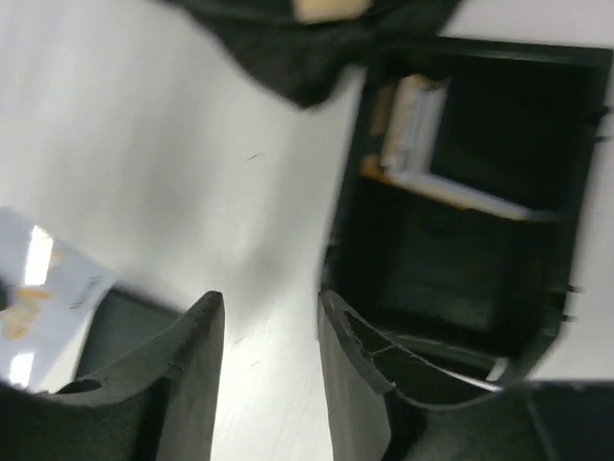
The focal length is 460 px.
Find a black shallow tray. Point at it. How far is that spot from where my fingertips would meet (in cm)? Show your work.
Where the fingertips would meet: at (269, 299), depth ≈ 15.0 cm
Black shallow tray: at (451, 273), depth ≈ 29.5 cm
Forward = object depth − fingertip depth = 29.5 − 15.0 = 14.5 cm
Right of the fingertips ≈ 11.7 cm
Down from the fingertips ≈ 0.0 cm
Total distance = √(forward² + right² + down²) = √(14.5² + 11.7² + 0.0²) = 18.6 cm
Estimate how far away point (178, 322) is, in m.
0.11
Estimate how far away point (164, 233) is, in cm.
35.5
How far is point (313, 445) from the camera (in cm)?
31.8
